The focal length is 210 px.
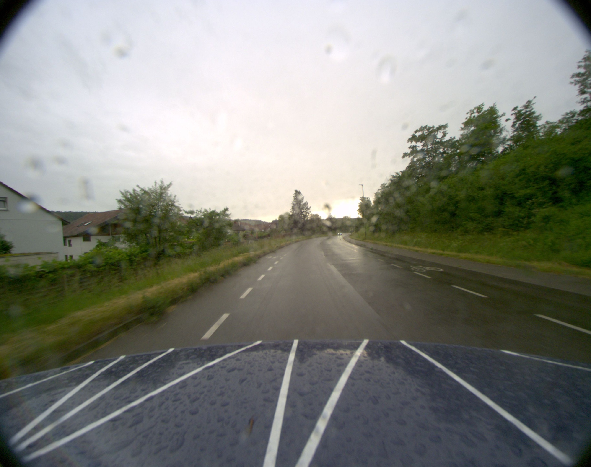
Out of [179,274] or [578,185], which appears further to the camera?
[578,185]

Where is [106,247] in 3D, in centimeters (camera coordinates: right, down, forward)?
(-2811, 167, 3062)

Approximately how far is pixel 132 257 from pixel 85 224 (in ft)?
136

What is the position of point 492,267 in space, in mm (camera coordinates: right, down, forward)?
(7357, 1175, 7788)

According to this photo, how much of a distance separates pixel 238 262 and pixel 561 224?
13908 mm

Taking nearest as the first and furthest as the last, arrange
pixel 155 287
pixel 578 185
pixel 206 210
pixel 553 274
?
pixel 155 287, pixel 553 274, pixel 578 185, pixel 206 210

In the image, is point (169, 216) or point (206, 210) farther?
point (206, 210)

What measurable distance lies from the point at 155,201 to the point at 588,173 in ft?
71.9

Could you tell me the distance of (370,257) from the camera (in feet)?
43.0

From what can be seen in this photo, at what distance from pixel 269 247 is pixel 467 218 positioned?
50.6 ft

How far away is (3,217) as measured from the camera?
16.9m

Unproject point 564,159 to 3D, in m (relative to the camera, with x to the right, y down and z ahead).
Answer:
(12.22, -3.48, 9.46)

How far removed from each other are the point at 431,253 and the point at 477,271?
478cm

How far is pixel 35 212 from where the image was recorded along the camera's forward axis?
18.6 m

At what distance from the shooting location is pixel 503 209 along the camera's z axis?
1071 cm

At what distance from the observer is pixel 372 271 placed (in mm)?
8688

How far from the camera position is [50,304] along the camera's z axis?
10.9 feet

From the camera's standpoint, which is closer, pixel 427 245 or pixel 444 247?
pixel 444 247

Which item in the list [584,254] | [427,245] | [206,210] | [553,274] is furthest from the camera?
[206,210]

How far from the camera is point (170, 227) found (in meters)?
14.1

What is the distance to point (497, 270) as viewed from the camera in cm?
727

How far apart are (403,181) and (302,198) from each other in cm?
4612

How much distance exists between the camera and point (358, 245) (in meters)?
23.6
